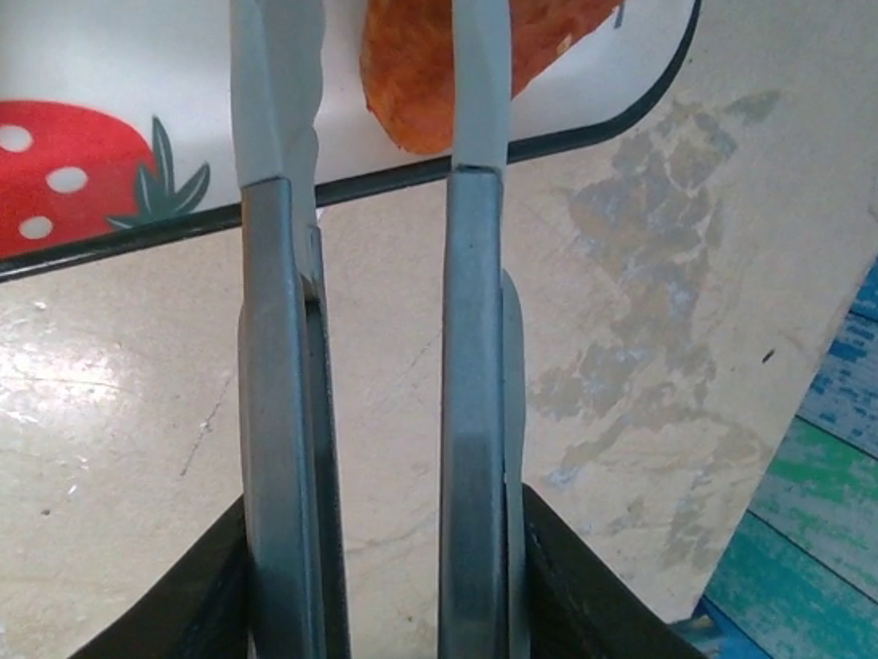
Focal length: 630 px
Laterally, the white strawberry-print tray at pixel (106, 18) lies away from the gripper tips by 0.071 m to the left.
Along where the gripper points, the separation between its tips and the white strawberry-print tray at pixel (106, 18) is 0.100 m.
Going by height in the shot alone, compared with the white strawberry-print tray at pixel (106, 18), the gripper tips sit lower.
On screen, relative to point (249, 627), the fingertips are higher.
